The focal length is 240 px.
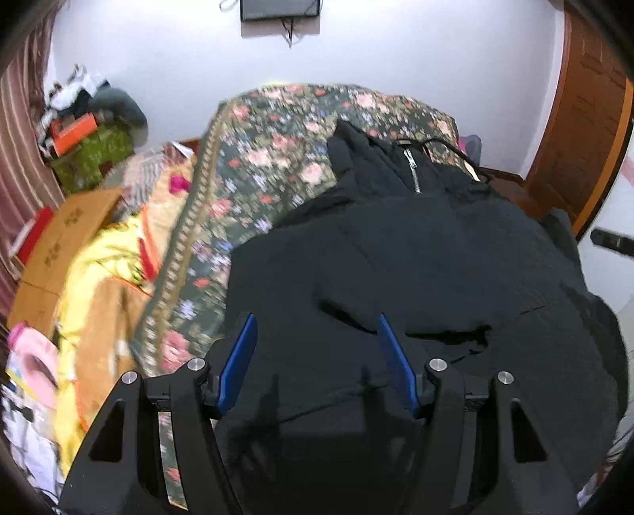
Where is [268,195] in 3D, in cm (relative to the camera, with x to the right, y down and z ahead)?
(-8.9, -10.7, 42.2)

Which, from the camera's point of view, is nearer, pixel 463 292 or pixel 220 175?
pixel 463 292

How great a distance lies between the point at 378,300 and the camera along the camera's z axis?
216 mm

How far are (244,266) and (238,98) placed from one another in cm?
51.2

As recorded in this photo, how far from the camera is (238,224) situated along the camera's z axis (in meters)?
0.387

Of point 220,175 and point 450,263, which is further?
point 220,175

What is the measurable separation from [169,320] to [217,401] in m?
0.256

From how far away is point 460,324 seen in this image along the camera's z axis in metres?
0.183

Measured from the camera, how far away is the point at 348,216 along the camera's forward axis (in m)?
0.285

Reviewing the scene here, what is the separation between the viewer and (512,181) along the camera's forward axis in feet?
5.238

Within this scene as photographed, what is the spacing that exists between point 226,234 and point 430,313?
1.036 ft

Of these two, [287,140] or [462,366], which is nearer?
[462,366]

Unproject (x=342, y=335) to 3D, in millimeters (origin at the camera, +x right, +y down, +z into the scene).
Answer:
(21, 69, 199)

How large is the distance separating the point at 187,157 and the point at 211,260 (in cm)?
61.3

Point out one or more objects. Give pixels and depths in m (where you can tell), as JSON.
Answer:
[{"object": "cardboard box", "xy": [67, 241]}, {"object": "silver zipper", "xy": [413, 169], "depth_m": 0.305}, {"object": "floral cover", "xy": [269, 158], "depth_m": 0.465}, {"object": "large black hooded jacket", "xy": [416, 253], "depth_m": 0.247}]

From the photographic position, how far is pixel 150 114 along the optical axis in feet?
3.433

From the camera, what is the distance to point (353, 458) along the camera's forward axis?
0.127 meters

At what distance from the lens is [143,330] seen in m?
0.256
